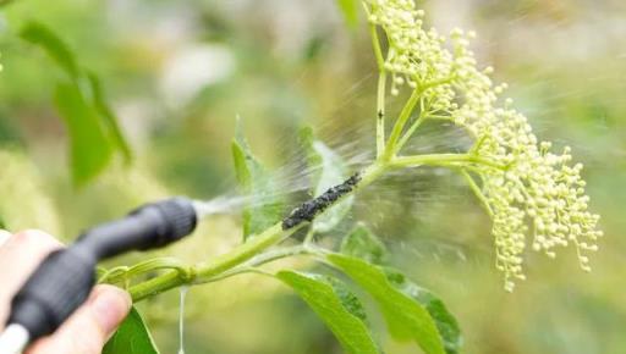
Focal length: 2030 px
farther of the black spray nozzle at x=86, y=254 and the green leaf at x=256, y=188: the green leaf
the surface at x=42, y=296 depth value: 0.672 m
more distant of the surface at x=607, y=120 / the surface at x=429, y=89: the surface at x=607, y=120
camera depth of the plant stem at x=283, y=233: 0.780 m
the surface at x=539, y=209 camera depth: 0.771 m
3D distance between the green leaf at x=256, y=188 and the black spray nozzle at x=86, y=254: 0.148 m
